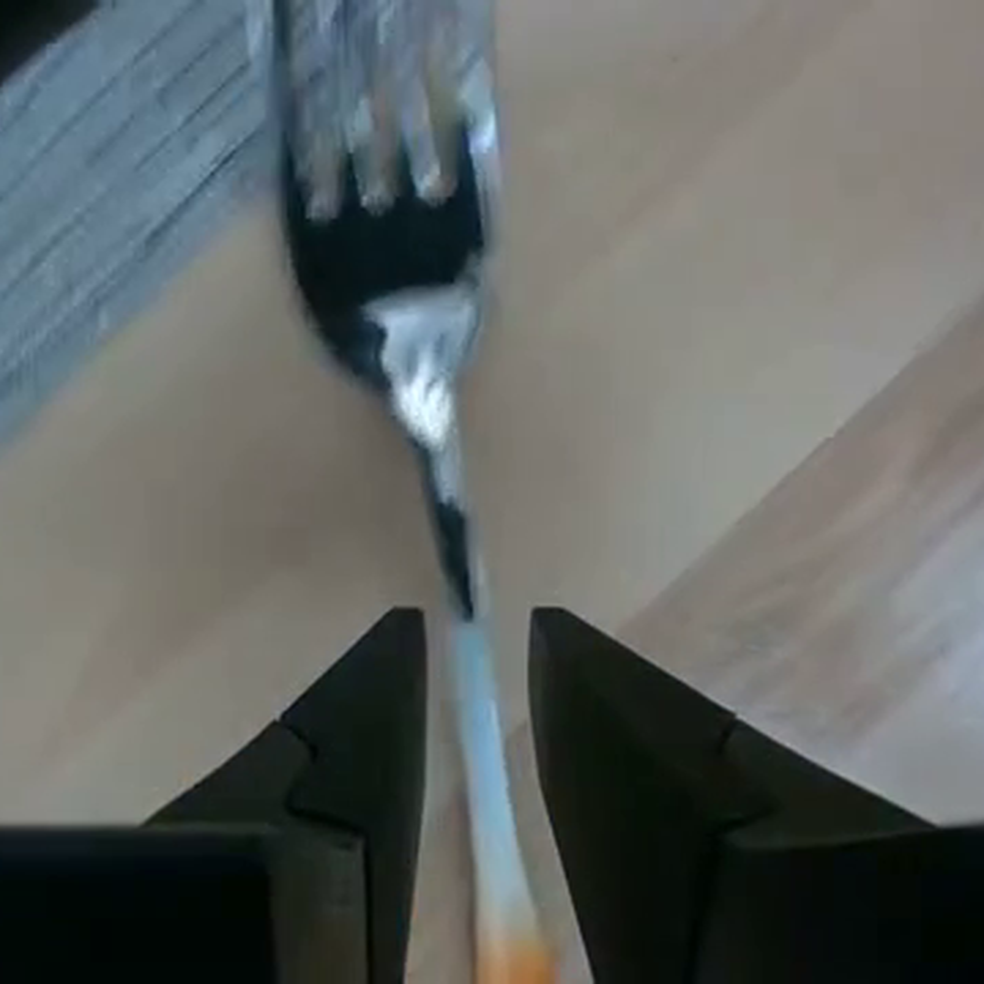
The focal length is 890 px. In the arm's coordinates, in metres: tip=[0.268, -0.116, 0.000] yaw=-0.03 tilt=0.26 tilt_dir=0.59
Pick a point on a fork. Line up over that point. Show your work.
Fork: at (381, 72)
Where the gripper would land: (446, 607)
Error right in the picture ≈ -0.010 m
Error up in the picture ≈ 0.071 m
Picture right, in the arm's axes = (cos(yaw), sin(yaw)) = (cos(-0.03), sin(-0.03)) = (1.000, -0.030)
Picture up, in the arm's axes = (-sin(yaw), cos(yaw)) = (0.030, 1.000)
Move = error right * picture right + error up * picture up = -0.010 * (1.000, -0.030) + 0.071 * (0.030, 1.000) = (-0.008, 0.071) m
Target = tip + move = (0.268, -0.116) + (-0.008, 0.071) = (0.260, -0.045) m
Length of the move = sqrt((-0.008)^2 + 0.071^2) = 0.071 m
Lined up before moving (within 0.02 m)? 0.071 >= 0.02, so no
